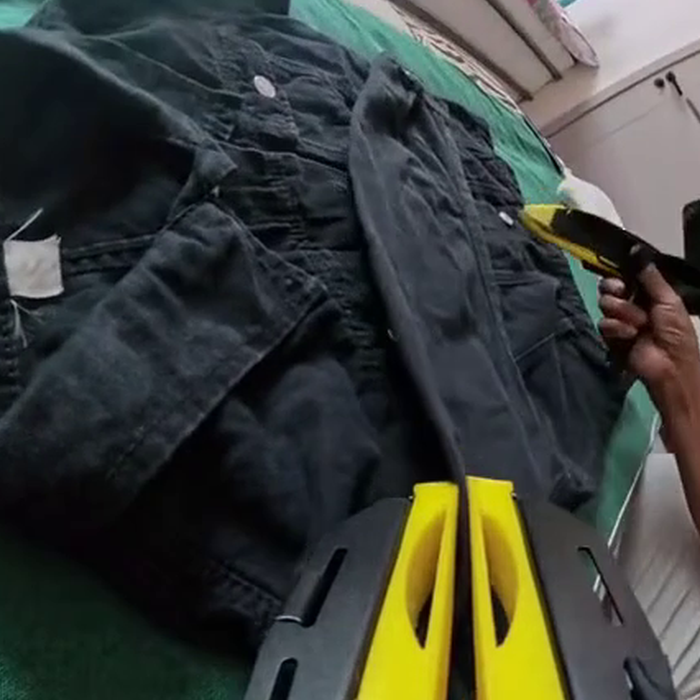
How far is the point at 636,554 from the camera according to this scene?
0.49 metres

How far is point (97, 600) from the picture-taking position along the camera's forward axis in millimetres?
137

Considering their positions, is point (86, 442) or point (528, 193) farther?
point (528, 193)

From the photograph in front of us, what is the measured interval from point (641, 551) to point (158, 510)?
60.4cm

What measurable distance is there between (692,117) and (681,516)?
278.5 centimetres

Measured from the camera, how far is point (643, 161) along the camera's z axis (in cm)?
239.5

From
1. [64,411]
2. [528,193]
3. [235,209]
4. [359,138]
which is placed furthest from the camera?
[528,193]

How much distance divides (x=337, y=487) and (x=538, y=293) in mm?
429

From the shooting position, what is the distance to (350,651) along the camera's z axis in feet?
0.22

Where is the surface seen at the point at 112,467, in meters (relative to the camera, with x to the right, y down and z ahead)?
(-0.072, 0.030, 0.128)

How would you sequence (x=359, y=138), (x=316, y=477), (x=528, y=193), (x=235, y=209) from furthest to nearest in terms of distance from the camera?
(x=528, y=193) → (x=359, y=138) → (x=235, y=209) → (x=316, y=477)

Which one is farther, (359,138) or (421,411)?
(359,138)

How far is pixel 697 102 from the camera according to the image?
211.3cm

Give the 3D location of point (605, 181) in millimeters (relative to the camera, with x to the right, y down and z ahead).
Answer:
(1478, -1140, 2564)

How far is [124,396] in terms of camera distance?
0.480 ft

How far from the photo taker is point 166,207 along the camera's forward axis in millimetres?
234

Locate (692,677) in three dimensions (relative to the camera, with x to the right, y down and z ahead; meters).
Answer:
(0.419, 0.390, 0.360)

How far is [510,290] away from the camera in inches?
20.28

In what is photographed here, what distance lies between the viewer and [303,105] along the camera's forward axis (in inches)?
15.96

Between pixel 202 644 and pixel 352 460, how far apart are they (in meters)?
0.10

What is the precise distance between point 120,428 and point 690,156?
313.6 cm

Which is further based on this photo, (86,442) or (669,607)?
(669,607)

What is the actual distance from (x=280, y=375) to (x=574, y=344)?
18.71 inches
